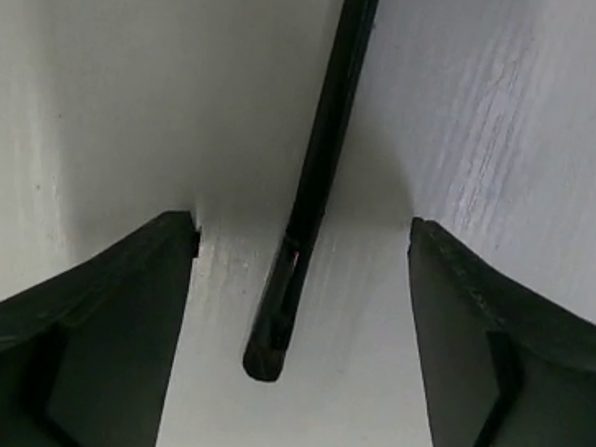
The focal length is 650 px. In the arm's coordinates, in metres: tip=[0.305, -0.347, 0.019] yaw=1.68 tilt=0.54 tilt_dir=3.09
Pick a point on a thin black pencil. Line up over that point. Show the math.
Thin black pencil: at (347, 71)
Going straight down, the gripper lands at: (294, 224)
Error right in the picture ≈ 0.011 m
Error up in the picture ≈ 0.037 m
Picture right, in the arm's axes = (cos(yaw), sin(yaw)) = (cos(1.68), sin(1.68)) = (-0.109, 0.994)
Picture up, in the arm's axes = (-sin(yaw), cos(yaw)) = (-0.994, -0.109)
Move = error right · picture right + error up · picture up = 0.011 · (-0.109, 0.994) + 0.037 · (-0.994, -0.109) = (-0.038, 0.007) m
Goal = tip + move = (0.305, -0.347) + (-0.038, 0.007) = (0.267, -0.340) m
Distance to move = √((-0.038)² + 0.007²) = 0.039 m
Lined up before the move (within 0.02 m)? 0.039 ≥ 0.02, so no
